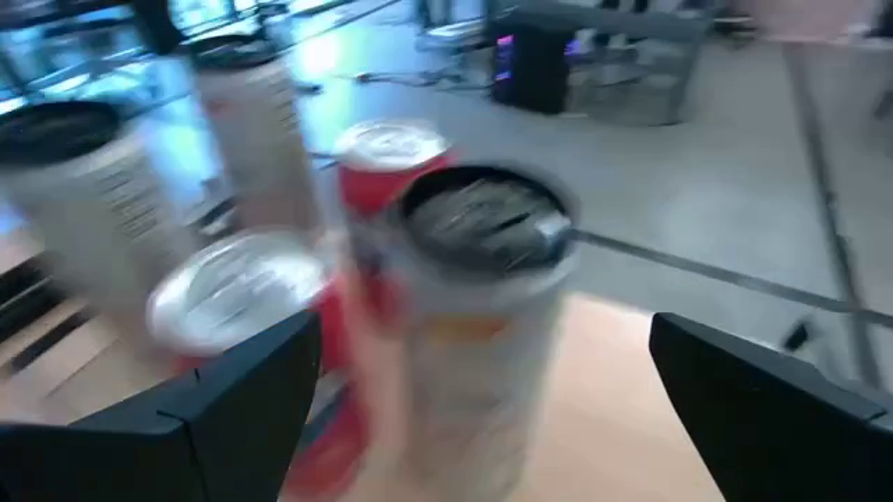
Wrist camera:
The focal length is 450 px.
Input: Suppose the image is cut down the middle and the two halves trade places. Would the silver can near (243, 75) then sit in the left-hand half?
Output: No
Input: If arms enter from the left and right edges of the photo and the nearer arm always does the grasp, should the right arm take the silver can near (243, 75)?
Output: No
